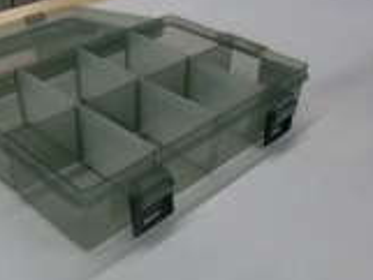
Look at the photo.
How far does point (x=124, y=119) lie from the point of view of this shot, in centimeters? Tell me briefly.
About 32.6 cm from the camera.

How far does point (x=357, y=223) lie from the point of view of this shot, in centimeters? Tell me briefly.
About 28.2 cm from the camera.

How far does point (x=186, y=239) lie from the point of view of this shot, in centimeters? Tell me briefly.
About 26.1 cm from the camera.

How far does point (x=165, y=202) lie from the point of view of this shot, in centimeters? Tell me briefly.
About 26.2 cm from the camera.

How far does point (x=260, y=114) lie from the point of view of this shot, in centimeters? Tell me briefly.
About 31.9 cm from the camera.

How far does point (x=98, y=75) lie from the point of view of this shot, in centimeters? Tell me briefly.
About 34.4 cm from the camera.

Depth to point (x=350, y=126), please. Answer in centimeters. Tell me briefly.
Roughly 36.7 cm from the viewpoint.

